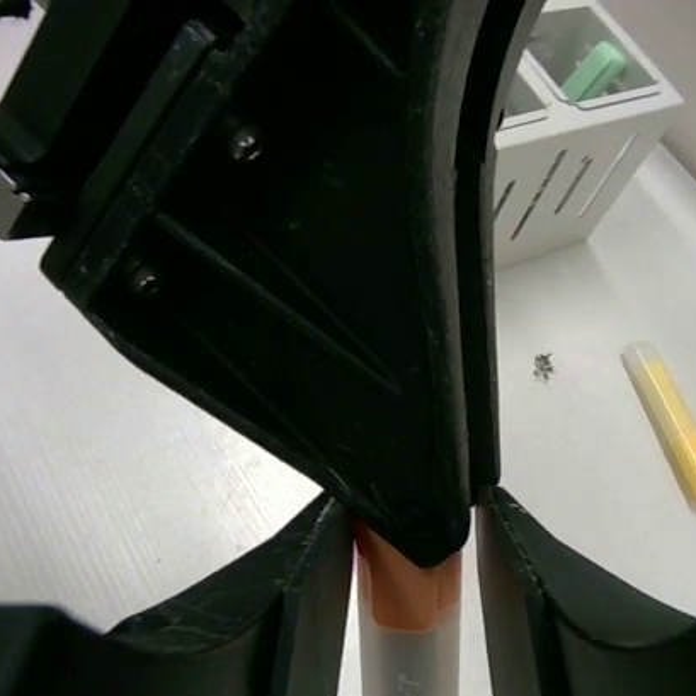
**Question:** If the yellow highlighter at (678,422) and the orange-capped highlighter at (410,681) swapped places, which way would the yellow highlighter at (678,422) have to move across the image, right or left?
**Answer:** left

**Question:** For the yellow highlighter at (678,422) to switch to the other side of the gripper, must it move right or left in the camera's view?
**Answer:** left

**Question:** Suppose the green-capped highlighter at (598,72) moved straight down the image without any sideways drift. Would it end up in the right half of the frame?
**Answer:** yes

**Question:** A robot reported the orange-capped highlighter at (410,681) as the less distant object compared with the green-capped highlighter at (598,72). Was that report accurate?
**Answer:** yes

**Question:** If the yellow highlighter at (678,422) and the orange-capped highlighter at (410,681) swapped places, would the yellow highlighter at (678,422) look bigger to the camera afterward?
**Answer:** yes

